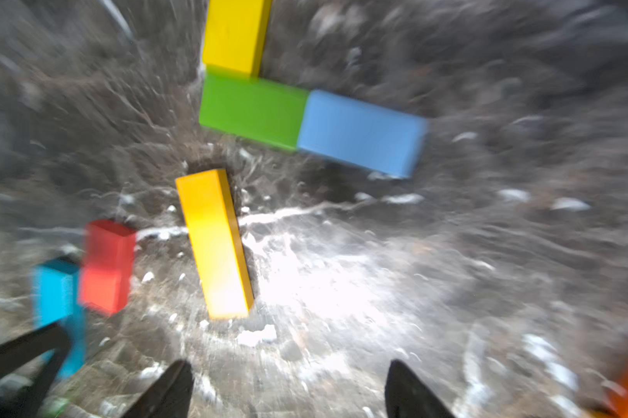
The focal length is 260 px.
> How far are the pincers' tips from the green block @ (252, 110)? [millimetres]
It measures 122 millimetres.
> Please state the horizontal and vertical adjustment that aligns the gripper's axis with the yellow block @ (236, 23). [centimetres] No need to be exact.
Shift 3 centimetres left and 11 centimetres up.
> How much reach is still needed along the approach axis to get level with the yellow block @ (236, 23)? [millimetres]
108 millimetres in the pointing direction.
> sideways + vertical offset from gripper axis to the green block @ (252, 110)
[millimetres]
Move 21 millimetres left and 74 millimetres up.
